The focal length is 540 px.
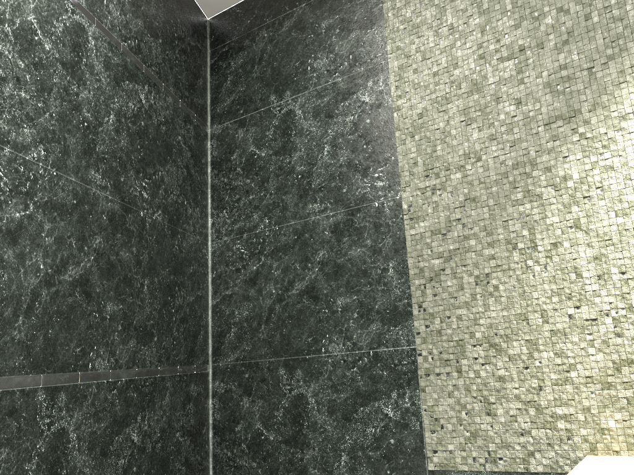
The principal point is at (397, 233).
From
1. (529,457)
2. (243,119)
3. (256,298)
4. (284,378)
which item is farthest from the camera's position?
(243,119)

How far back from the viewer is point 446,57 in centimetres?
199

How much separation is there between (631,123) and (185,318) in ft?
5.90

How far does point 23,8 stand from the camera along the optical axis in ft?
4.70

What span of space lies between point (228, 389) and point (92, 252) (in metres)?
0.93

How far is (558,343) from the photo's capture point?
1639 millimetres

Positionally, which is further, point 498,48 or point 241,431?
point 241,431

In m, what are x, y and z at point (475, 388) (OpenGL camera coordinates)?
(0.25, -0.50, -1.75)

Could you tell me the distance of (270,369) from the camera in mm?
2205

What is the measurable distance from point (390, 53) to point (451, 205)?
0.69m

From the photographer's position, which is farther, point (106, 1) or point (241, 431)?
point (241, 431)

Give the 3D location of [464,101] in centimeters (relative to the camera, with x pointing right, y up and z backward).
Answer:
(24, 47, -192)

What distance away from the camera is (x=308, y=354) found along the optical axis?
2.12 m

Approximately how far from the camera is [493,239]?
179cm

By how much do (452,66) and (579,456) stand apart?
1.36 m

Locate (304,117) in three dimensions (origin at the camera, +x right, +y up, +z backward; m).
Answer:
(-0.40, 0.50, -2.32)

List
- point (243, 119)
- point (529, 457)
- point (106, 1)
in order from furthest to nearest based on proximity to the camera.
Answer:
1. point (243, 119)
2. point (106, 1)
3. point (529, 457)

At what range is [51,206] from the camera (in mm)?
1467

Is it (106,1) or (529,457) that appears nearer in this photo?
(529,457)

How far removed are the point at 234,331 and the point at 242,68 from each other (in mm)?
1233

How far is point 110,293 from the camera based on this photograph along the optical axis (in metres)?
1.70

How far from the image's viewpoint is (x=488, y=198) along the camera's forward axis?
1.83 m

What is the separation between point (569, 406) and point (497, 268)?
1.55 feet
